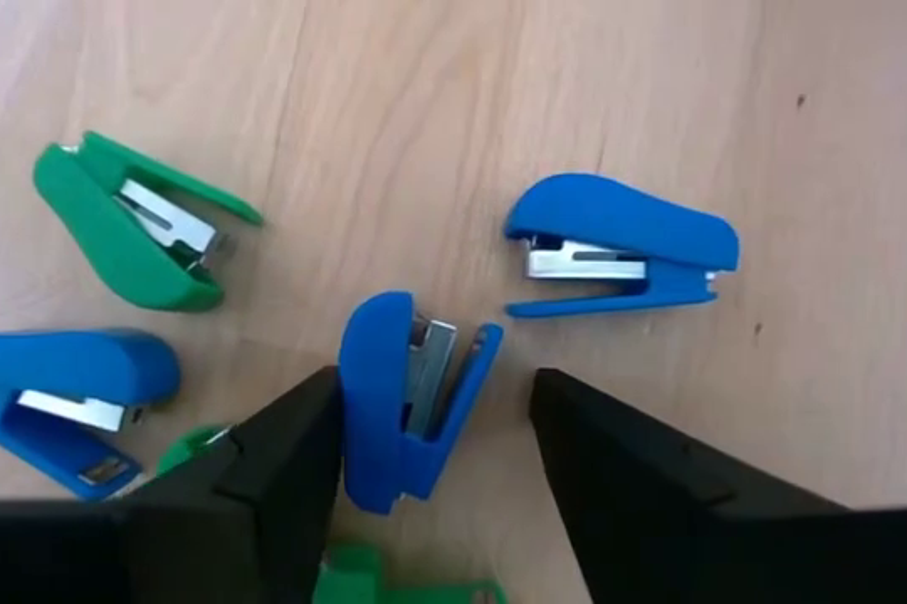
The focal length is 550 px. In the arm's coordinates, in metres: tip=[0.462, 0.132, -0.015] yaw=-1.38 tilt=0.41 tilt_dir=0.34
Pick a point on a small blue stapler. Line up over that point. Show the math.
Small blue stapler: pixel (403, 420)
Where the gripper would land: (449, 395)
Offset right in the image ≈ -0.008 m
Offset up in the image ≈ -0.005 m
Image right, in the arm's axes = (cos(yaw), sin(yaw)) = (cos(-1.38), sin(-1.38)) = (0.190, -0.982)
Image up, in the arm's axes = (-sin(yaw), cos(yaw)) = (0.982, 0.190)
Move = offset right * image right + offset up * image up = -0.008 * (0.190, -0.982) + (-0.005) * (0.982, 0.190) = (-0.006, 0.007) m
Target = tip + move = (0.462, 0.132) + (-0.006, 0.007) = (0.456, 0.139) m
Distance to move = sqrt((-0.006)^2 + 0.007^2) = 0.009 m
Lined up already (within 0.02 m)? 0.009 < 0.02, so yes
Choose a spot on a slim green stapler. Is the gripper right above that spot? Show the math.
Slim green stapler: pixel (146, 242)
Where the gripper would land: (449, 395)
Offset right in the image ≈ -0.055 m
Offset up in the image ≈ 0.029 m
Image right, in the arm's axes = (cos(yaw), sin(yaw)) = (cos(-1.38), sin(-1.38)) = (0.190, -0.982)
Image up, in the arm's axes = (-sin(yaw), cos(yaw)) = (0.982, 0.190)
Move = offset right * image right + offset up * image up = -0.055 * (0.190, -0.982) + 0.029 * (0.982, 0.190) = (0.018, 0.060) m
Target = tip + move = (0.462, 0.132) + (0.018, 0.060) = (0.480, 0.192) m
Distance to move = sqrt(0.018^2 + 0.060^2) = 0.063 m
Lined up (within 0.02 m)? 0.063 >= 0.02, so no
